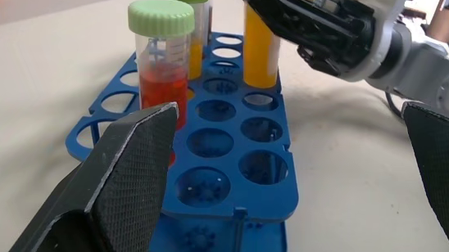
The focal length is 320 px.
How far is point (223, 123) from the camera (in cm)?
21.2
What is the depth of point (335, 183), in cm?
23.8
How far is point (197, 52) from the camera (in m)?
0.256
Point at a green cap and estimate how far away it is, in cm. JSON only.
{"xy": [151, 18], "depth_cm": 16.1}
